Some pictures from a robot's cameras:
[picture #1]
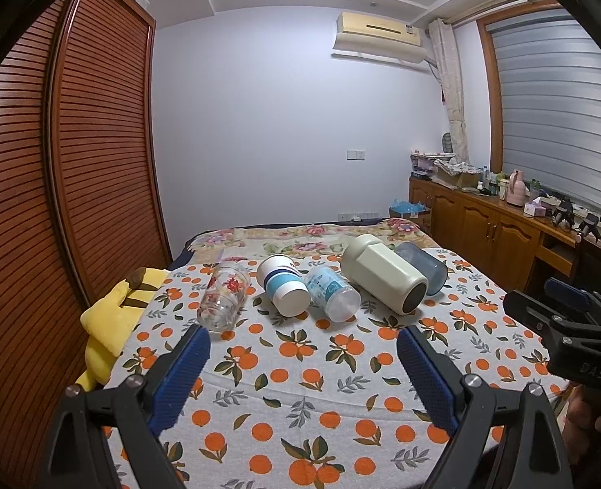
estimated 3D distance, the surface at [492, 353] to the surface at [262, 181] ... 2166 mm
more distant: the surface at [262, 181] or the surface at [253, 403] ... The surface at [262, 181]
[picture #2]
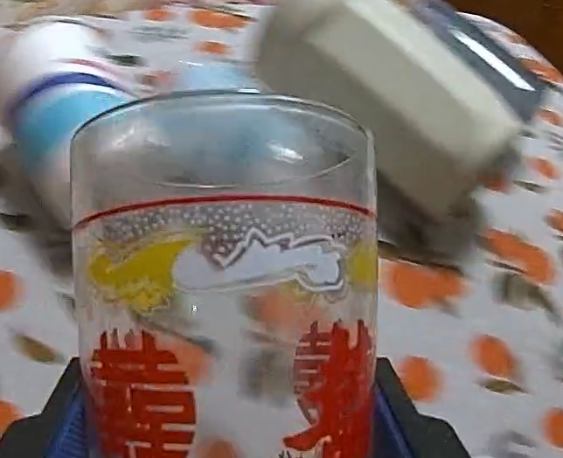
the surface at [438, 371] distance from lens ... 222 mm
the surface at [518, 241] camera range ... 289 mm
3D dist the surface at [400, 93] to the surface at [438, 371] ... 128 mm
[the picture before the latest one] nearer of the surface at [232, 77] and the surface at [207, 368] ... The surface at [207, 368]
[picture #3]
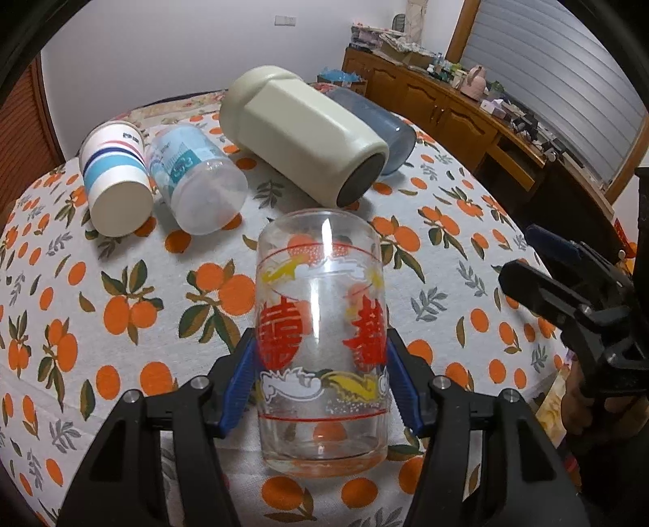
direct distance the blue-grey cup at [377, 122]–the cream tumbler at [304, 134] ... 98 mm
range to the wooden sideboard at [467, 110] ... 979 mm
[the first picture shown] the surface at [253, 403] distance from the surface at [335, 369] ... 103 mm
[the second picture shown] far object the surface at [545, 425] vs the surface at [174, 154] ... The surface at [545, 425]
